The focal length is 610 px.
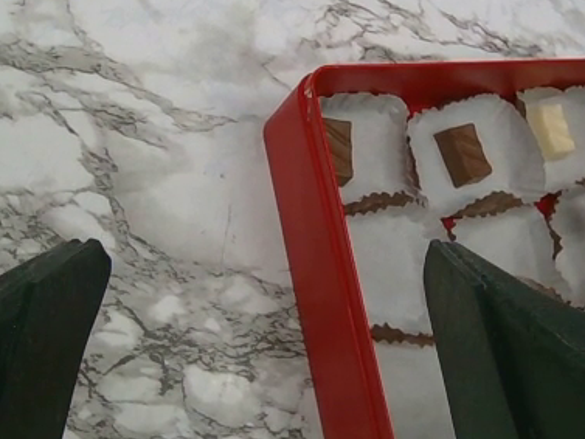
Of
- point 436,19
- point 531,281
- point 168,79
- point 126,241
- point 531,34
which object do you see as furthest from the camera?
point 531,34

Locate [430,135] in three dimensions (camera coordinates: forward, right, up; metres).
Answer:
(0.350, 0.080, 0.049)

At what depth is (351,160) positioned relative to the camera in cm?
32.8

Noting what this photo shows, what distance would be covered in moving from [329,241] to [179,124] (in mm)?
105

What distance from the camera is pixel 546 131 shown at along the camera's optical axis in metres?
0.383

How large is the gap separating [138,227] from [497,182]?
211 millimetres

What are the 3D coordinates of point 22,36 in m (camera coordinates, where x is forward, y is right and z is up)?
(0.297, -0.135, 0.092)

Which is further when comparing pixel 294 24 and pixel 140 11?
pixel 294 24

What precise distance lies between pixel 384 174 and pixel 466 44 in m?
0.129

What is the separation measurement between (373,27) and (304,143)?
134 millimetres

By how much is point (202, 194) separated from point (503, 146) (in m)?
0.188

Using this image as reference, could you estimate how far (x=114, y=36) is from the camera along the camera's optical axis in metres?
0.314

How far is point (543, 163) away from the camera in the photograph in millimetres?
366

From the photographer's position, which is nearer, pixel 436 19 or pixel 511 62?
pixel 511 62

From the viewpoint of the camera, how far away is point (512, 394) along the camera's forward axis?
9.6 cm

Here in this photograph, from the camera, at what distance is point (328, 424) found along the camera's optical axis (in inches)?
11.71

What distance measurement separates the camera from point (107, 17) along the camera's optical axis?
1.034ft

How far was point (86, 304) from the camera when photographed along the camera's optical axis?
5.61 inches

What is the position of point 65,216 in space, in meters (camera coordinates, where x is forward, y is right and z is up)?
(0.285, -0.107, 0.002)

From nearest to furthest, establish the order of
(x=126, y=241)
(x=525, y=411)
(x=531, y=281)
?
(x=525, y=411) < (x=126, y=241) < (x=531, y=281)

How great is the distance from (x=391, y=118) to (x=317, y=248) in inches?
4.07

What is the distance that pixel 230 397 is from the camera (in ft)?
0.961
